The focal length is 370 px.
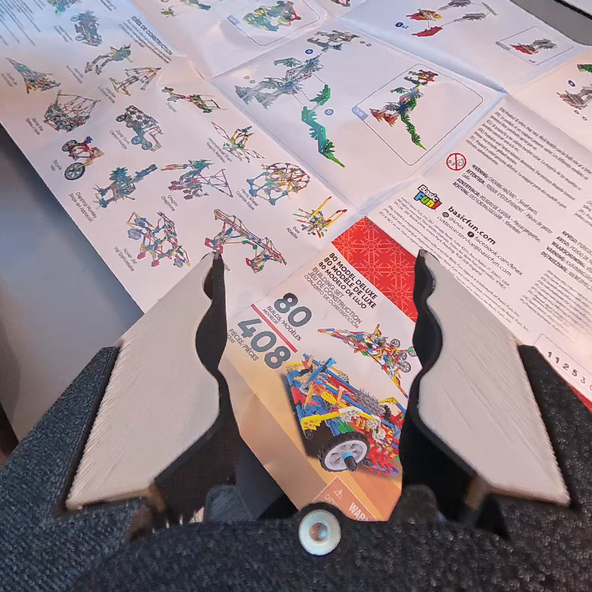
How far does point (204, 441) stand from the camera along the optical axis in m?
0.069

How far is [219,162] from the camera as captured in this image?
0.877 ft

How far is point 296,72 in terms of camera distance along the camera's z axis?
0.307 meters

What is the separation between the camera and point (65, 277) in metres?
0.235

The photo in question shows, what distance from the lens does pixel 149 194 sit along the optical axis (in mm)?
256

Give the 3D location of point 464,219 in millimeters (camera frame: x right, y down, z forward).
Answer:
(115, -52, 241)

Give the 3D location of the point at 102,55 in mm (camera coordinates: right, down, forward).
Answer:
(-157, -200, 319)

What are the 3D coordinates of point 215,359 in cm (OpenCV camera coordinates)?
(-2.1, 1.7, 10.5)

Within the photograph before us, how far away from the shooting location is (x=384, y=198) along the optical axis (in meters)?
0.251

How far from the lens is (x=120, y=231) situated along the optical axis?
24.2 cm

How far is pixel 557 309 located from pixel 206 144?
258mm

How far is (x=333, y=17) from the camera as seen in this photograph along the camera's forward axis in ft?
1.124

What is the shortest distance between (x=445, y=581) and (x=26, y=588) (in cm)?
5.5

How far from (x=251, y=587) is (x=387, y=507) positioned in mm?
134

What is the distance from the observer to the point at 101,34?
33.2cm
